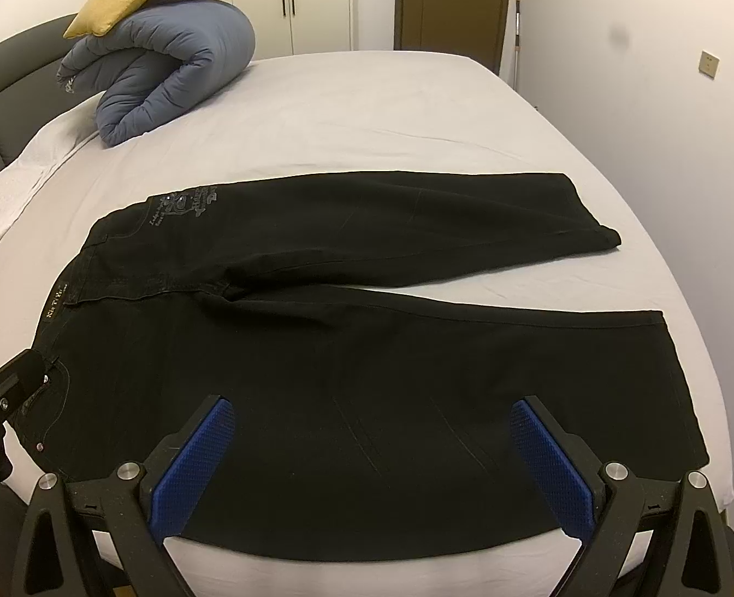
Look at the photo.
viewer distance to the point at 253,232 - 407 millimeters
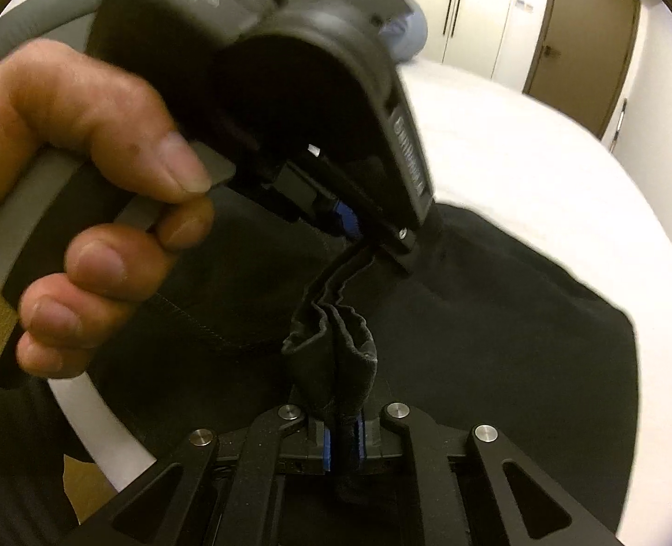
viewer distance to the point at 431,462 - 57 millimeters
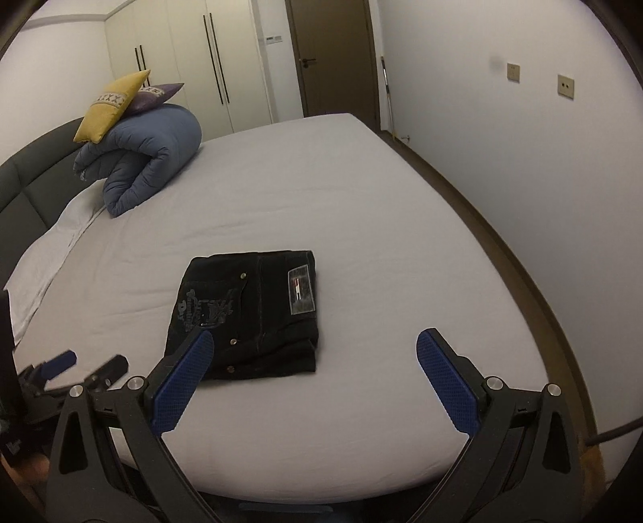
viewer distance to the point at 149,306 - 445 millimeters
